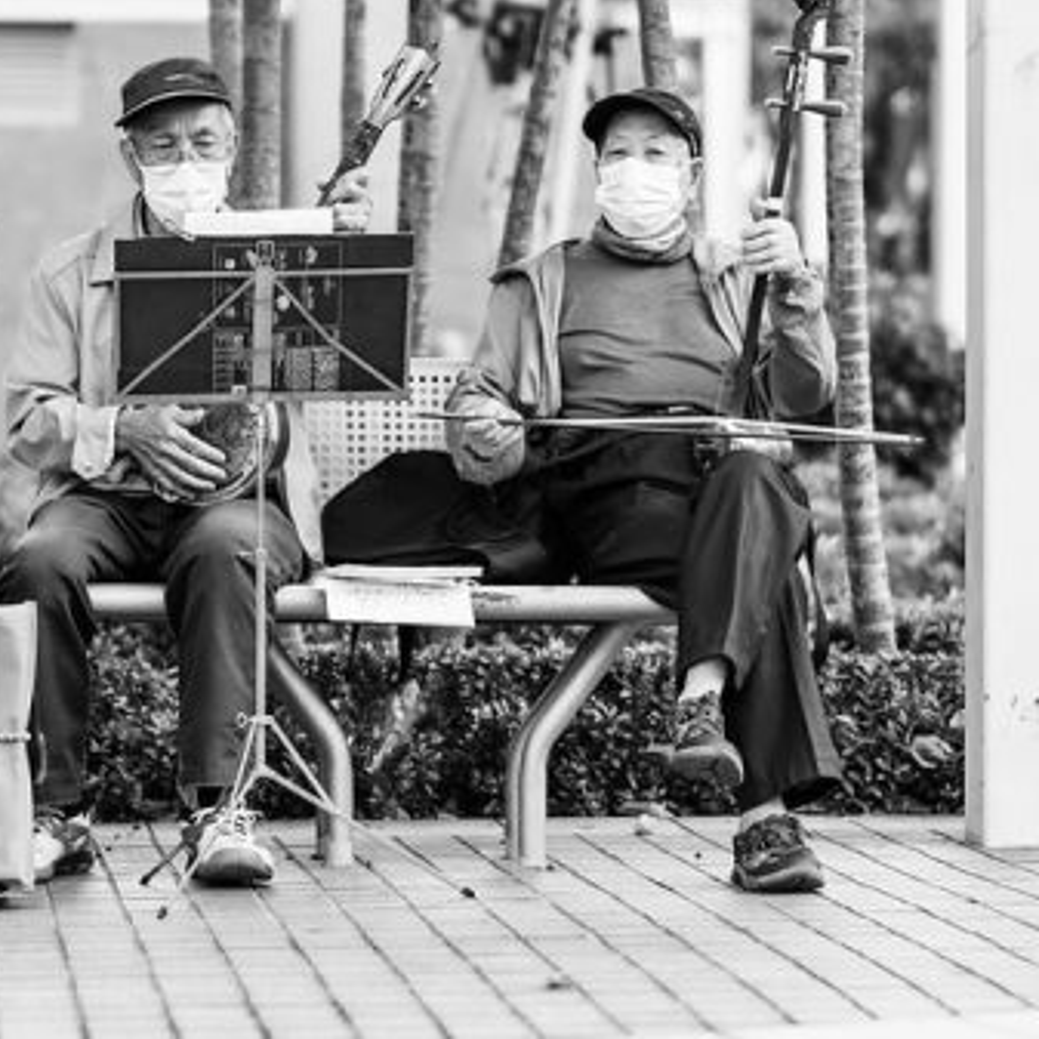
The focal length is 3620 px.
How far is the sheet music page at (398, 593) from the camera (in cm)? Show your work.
Opposite edges: (315, 584), (479, 587)
Actual size ≈ 32.9 cm
Size in the image = √((479 - 315)² + (587 - 584)²) = 164 px
Depth = focal length × actual size / size in the image = 3620 × 32.9 / 164 = 726.2 cm
